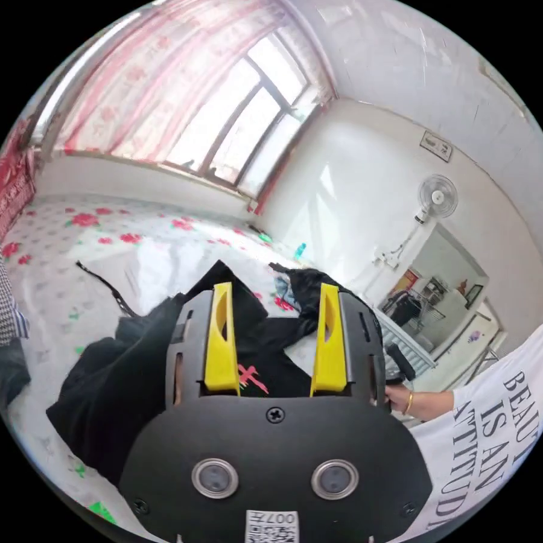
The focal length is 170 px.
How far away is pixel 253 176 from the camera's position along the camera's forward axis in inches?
90.05

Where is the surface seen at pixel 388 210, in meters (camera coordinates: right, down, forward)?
(1.471, -0.812, 1.785)

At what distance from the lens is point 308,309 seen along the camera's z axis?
94.4 centimetres

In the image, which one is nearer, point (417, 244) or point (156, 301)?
point (156, 301)

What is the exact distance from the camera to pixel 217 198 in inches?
76.51

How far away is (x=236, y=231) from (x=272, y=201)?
3.028 ft

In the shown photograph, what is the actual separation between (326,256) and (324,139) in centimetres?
178.1

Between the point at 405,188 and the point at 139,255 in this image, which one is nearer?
the point at 139,255

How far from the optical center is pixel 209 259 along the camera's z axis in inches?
41.67

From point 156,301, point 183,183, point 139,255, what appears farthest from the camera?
point 183,183

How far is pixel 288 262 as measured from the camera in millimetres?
1927

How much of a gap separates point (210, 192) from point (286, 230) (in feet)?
4.030

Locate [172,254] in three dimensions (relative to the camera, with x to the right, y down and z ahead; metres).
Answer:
(-0.570, -0.106, 0.885)

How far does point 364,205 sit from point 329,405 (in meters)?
2.419

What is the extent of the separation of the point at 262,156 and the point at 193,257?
202.8cm

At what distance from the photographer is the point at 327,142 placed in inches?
79.59

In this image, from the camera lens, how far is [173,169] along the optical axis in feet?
4.593

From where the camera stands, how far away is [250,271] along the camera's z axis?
3.977 feet

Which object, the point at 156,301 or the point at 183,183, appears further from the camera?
the point at 183,183

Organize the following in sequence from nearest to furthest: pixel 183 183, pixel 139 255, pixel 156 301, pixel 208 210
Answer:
pixel 156 301
pixel 139 255
pixel 183 183
pixel 208 210

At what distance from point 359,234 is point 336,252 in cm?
39.0

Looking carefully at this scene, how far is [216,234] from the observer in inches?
62.28

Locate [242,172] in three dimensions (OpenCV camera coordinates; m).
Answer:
(-0.441, -1.486, 2.320)
